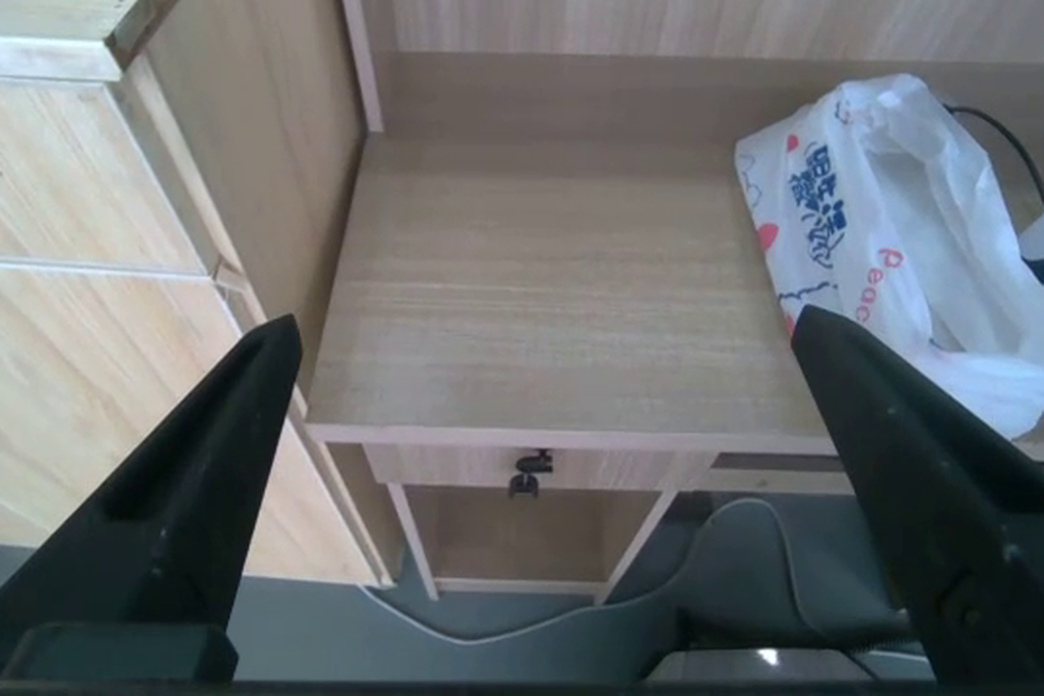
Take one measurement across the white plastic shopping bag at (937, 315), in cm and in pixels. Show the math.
Physical span: about 29.0 cm
Edge pixels: (801, 108), (1017, 436)
Span in the image = sqrt((1017 - 801)^2 + (436 - 108)^2) = 393 px
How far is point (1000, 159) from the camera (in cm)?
60.0
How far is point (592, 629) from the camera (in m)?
1.014
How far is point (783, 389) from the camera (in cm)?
46.0
